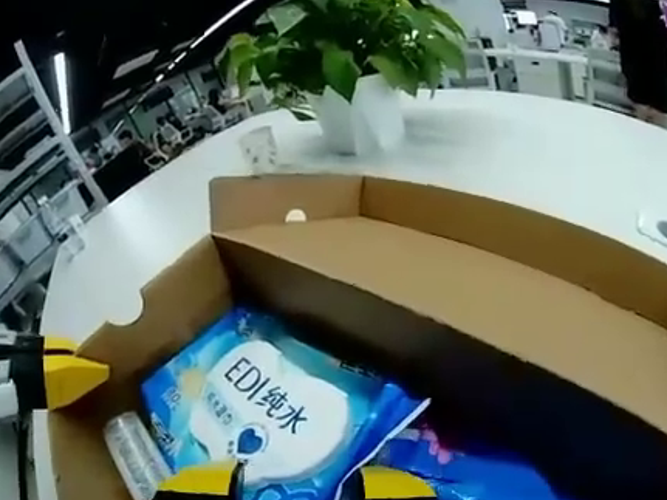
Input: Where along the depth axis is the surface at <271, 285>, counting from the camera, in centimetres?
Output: roughly 17.8 centimetres
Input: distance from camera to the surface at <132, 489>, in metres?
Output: roughly 0.112 metres
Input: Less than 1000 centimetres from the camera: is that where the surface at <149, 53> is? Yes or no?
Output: yes
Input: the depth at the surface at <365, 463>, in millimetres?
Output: roughly 96 millimetres
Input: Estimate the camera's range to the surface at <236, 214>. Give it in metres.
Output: roughly 0.221 metres
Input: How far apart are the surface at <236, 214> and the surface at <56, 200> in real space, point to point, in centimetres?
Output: roughly 193.7 centimetres
